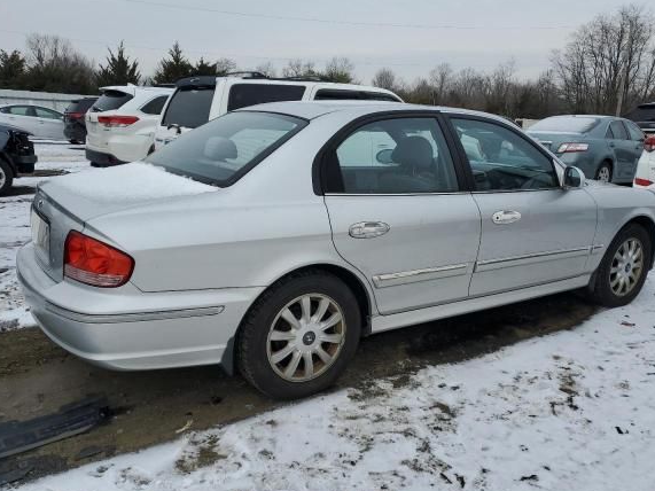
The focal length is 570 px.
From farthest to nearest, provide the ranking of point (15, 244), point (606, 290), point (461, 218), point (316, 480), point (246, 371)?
point (15, 244)
point (606, 290)
point (461, 218)
point (246, 371)
point (316, 480)

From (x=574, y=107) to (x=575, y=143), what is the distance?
1953 inches

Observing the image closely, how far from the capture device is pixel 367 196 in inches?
124

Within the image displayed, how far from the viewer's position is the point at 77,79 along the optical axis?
3718cm

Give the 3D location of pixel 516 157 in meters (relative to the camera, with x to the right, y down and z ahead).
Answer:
(1.33, -0.62, 4.02)

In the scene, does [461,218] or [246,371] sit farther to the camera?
[461,218]

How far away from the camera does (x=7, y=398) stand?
304 cm

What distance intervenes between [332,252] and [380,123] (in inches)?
36.0

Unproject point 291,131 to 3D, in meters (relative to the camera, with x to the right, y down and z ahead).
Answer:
(-0.19, -0.63, 3.16)

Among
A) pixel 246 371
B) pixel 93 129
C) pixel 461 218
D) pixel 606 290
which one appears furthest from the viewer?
pixel 93 129

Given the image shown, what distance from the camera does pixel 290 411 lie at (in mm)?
2973

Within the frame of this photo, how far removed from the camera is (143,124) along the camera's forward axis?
32.8ft

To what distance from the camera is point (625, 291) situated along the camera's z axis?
4.74m

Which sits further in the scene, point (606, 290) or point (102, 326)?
point (606, 290)

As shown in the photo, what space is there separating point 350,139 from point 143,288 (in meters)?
1.39

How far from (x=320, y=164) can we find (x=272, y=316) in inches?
33.0

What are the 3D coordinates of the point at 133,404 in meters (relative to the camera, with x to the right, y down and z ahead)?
(-1.02, 0.83, 3.02)

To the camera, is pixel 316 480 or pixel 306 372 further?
pixel 306 372

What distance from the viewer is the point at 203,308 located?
8.77 feet

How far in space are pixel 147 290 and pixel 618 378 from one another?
2.78 meters

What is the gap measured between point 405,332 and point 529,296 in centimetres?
91

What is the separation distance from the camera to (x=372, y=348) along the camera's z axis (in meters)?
3.81

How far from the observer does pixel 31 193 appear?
29.9ft
